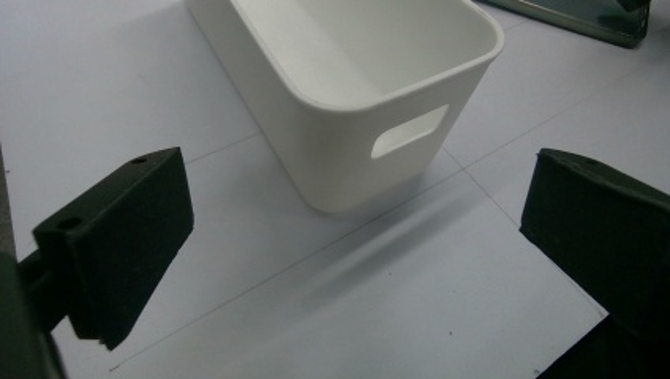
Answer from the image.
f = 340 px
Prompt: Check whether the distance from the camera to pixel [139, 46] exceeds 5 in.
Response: Yes.

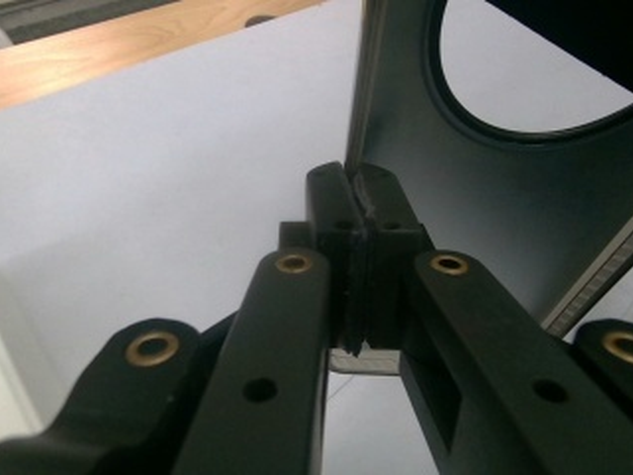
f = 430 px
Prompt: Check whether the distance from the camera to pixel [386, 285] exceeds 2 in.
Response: Yes.

